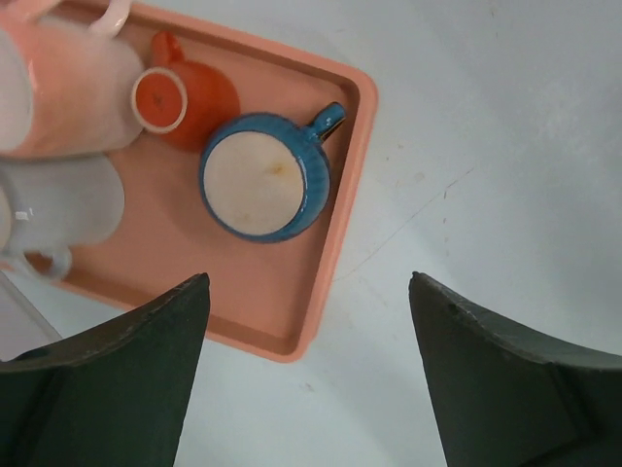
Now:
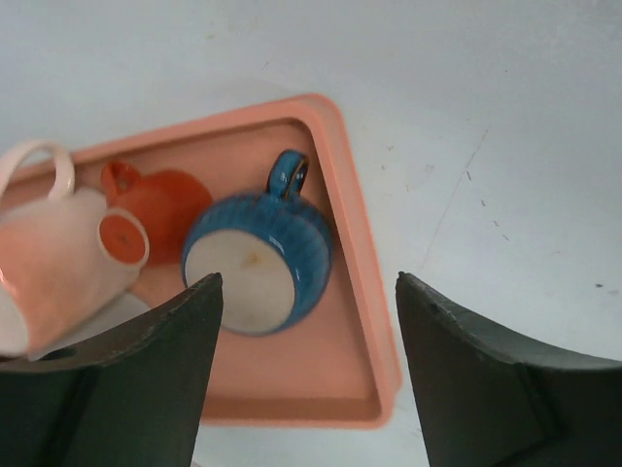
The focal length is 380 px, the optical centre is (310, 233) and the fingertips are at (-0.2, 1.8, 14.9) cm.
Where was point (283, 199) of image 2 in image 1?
[318, 137]
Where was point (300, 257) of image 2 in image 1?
[315, 186]
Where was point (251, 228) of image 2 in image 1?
[289, 144]
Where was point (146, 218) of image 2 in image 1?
[191, 94]
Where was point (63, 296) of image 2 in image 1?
[72, 121]
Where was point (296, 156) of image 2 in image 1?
[343, 111]
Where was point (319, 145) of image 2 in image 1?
[360, 114]
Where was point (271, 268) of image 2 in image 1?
[289, 183]
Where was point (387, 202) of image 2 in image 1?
[377, 186]
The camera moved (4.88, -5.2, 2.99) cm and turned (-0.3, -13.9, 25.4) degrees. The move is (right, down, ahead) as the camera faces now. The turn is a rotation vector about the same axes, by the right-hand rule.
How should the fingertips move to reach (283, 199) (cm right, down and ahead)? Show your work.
Match in image 1: (318, 137)
Lens distortion: small
Corrected for the turn = (318, 137) rotated by (0.3, 13.9, -25.4) degrees = (365, 118)
Parallax in x = 365 - 283 = 82 px
Pixels from centre = 365 - 310 = 55 px
Depth = (focal length * move right - pixels from centre * move ahead) / parallax = (380 * 4.88 - 55 * 2.99) / 82 = (1854.4 - 164.45) / 82 = 1689.95 / 82 = 20.6 cm
Right of the camera = (x - centre x) * depth / focal length = (283 - 310) * 20.6 / 380 = -1.5 cm
Down from the camera = (y - centre y) * depth / focal length = (199 - 233) * 20.6 / 380 = -1.8 cm
Offset = (right, down, depth) - fingertips = (-1.5, -1.8, 20.6) - (-0.2, 1.8, 14.9) = (-1.3, -3.6, 5.7) cm
Between the fingers? no
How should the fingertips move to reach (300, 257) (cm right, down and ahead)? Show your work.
Match in image 1: (315, 186)
Lens distortion: small
Corrected for the turn = (315, 186) rotated by (0.3, 13.9, -25.4) degrees = (384, 165)
Parallax in y = 165 - 257 = -92 px
Pixels from centre = 165 - 233 = -68 px
Depth = (focal length * move down - pixels from centre * move ahead) / parallax = (380 * (-5.2) - (-68) * 2.99) / (-92) = (-1976 - (-203.32)) / (-92) = -1772.68 / (-92) = 19.3 cm
Right of the camera = (x - centre x) * depth / focal length = (300 - 310) * 19.3 / 380 = -0.5 cm
Down from the camera = (y - centre y) * depth / focal length = (257 - 233) * 19.3 / 380 = 1.2 cm
Offset = (right, down, depth) - fingertips = (-0.5, 1.2, 19.3) - (-0.2, 1.8, 14.9) = (-0.3, -0.6, 4.4) cm
Between the fingers? no
